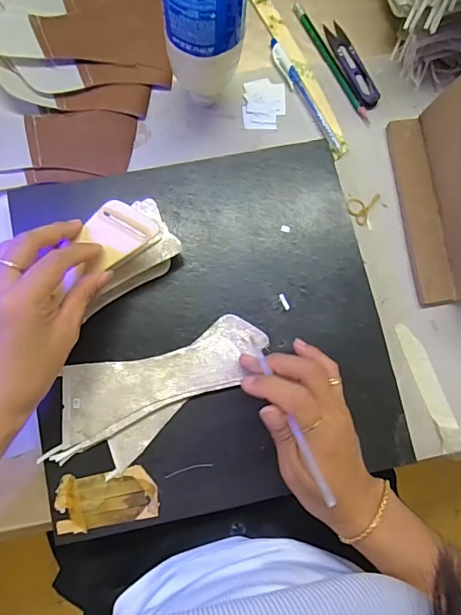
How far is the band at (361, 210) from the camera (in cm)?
42.5
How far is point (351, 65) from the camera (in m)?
0.44
